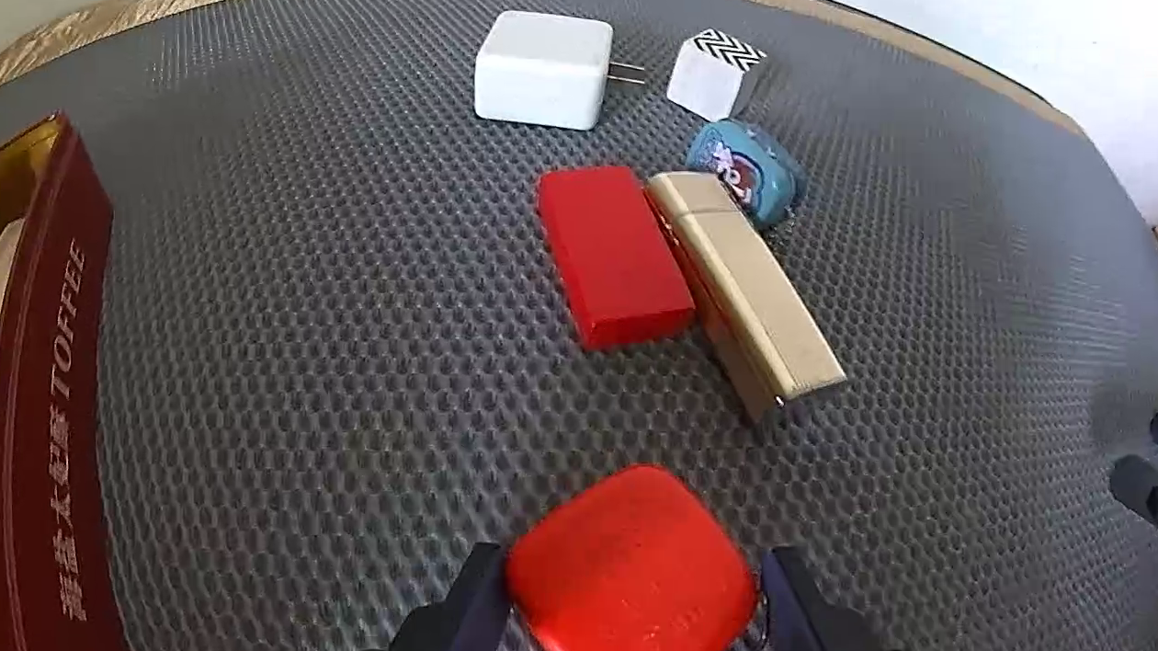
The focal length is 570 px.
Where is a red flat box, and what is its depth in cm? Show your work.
Position in the image: (611, 256)
Endpoints: (557, 272), (666, 235)
Apparent size = √((666 - 557)² + (272 - 235)²) = 115 px
True size ≈ 3.7 cm
Distance = focal length × true size / apparent size = 570 × 3.7 / 115 = 18.3 cm
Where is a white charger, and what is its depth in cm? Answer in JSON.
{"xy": [544, 69], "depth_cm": 18.6}
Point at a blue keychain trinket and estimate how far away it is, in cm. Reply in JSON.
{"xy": [745, 174], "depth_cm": 18.9}
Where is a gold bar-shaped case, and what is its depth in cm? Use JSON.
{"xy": [741, 293], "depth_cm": 16.8}
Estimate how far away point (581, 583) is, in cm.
10.8
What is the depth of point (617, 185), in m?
0.182
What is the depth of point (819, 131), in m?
0.267
